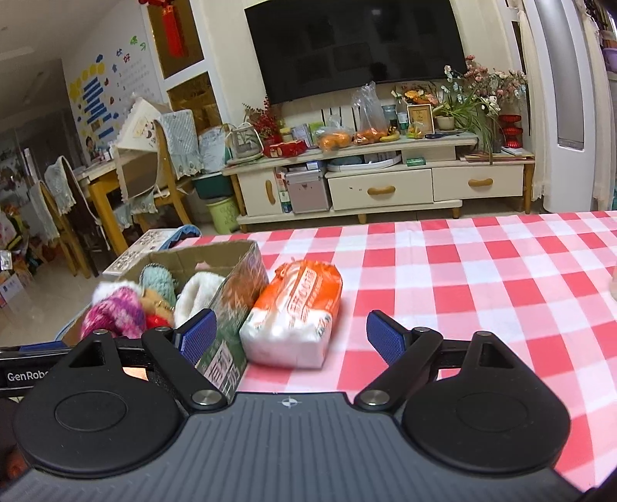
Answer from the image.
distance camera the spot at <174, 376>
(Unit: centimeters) Approx. 6.5 centimeters.
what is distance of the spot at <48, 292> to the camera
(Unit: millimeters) Approx. 1876 millimeters.
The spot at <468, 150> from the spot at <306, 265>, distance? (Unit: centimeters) Approx. 136.6 centimeters.
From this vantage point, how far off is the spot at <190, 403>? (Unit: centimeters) Approx. 5.5 centimeters.
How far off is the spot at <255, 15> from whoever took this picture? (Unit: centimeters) Approx. 131.3 centimeters.
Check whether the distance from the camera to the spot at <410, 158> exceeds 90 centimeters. Yes.
